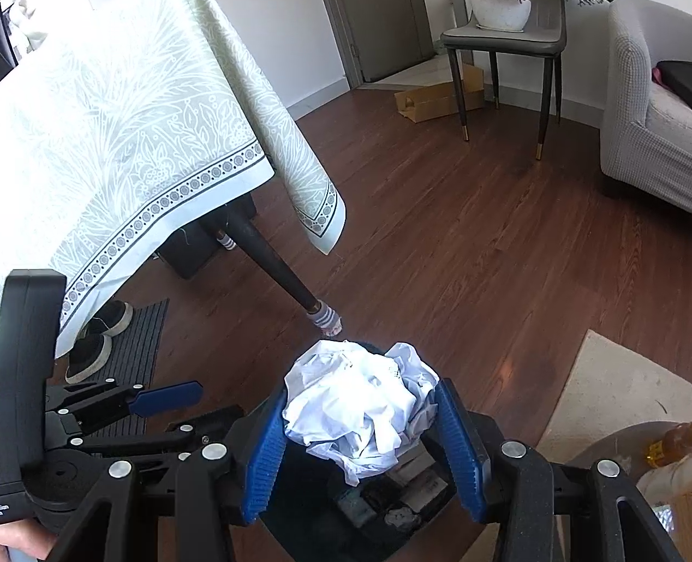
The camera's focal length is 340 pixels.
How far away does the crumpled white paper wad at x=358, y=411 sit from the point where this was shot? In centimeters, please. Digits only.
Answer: 9.6
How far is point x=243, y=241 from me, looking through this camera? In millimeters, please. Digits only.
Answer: 528
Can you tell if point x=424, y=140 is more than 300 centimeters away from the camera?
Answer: no
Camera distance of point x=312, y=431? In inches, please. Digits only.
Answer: 3.7
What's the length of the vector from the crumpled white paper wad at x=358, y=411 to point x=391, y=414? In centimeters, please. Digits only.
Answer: 1.1
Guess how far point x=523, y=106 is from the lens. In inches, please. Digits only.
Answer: 49.6
